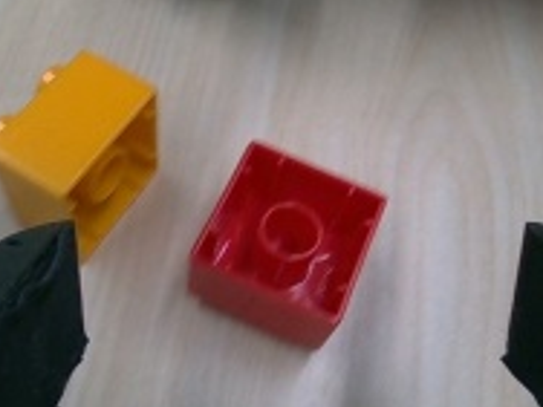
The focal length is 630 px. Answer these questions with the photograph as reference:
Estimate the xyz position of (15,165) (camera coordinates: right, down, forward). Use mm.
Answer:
(-49, -7, 117)

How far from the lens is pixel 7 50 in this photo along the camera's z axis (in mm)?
169

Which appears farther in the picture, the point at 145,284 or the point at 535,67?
the point at 535,67

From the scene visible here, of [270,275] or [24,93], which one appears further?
[24,93]

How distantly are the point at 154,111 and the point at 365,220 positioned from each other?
51 millimetres

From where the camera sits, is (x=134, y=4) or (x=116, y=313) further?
(x=134, y=4)

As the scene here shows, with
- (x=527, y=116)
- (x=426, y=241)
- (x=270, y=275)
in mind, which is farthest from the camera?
(x=527, y=116)

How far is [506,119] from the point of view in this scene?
18.2 cm

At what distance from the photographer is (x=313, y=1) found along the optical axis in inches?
7.65

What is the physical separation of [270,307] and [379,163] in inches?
2.31

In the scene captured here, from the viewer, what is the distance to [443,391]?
0.140 m

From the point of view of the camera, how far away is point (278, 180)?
0.449 feet

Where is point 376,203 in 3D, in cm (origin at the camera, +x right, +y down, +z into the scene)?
(2.2, 0.0, 13.4)

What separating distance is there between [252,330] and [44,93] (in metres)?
0.067

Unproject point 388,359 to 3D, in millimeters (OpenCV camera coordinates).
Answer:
(26, 35, 142)

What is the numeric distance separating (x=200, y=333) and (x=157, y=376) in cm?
1.3

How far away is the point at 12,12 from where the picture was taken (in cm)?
17.6

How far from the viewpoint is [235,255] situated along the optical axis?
13.2 cm

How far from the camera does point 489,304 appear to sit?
0.152m

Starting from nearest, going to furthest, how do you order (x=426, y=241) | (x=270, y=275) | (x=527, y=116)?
(x=270, y=275), (x=426, y=241), (x=527, y=116)

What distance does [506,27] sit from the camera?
20.1 centimetres

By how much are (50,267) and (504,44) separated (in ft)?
0.530

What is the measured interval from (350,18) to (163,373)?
4.72 inches
